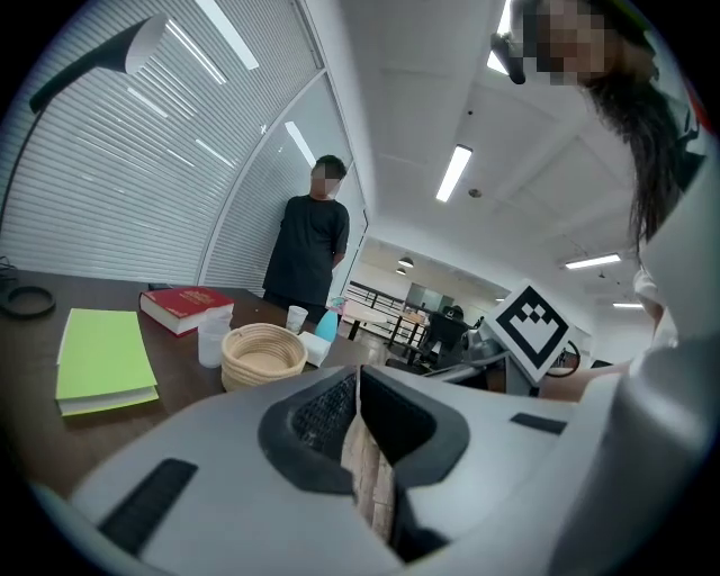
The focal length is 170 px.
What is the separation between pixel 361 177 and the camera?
2197 millimetres

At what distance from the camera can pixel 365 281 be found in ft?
15.536

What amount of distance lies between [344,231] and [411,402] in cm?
109.1

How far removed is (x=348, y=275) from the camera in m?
3.776

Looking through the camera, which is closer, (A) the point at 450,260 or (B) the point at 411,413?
(B) the point at 411,413

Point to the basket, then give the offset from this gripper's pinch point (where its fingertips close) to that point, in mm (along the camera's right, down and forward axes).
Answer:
(263, 356), offset (-248, 126, 267)

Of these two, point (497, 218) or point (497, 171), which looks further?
point (497, 218)

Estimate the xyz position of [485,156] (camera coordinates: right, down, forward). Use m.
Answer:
(1.849, -1.884, 1.788)

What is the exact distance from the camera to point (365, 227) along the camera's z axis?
365.1 centimetres

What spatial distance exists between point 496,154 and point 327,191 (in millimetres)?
2573

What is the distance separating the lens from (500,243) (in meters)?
3.273

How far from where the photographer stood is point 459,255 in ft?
11.436

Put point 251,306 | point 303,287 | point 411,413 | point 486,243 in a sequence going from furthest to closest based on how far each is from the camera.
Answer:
point 486,243, point 303,287, point 251,306, point 411,413

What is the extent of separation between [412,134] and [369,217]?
1.785 m

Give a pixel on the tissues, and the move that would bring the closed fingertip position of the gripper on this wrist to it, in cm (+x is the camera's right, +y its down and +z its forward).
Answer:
(312, 345), offset (-14.1, 11.9, 34.5)

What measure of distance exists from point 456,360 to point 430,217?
3252mm

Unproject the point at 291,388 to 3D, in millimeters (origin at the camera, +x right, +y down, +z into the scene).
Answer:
(-33, 50, 72)

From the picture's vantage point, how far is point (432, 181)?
8.847 feet

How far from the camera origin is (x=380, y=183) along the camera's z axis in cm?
313.6
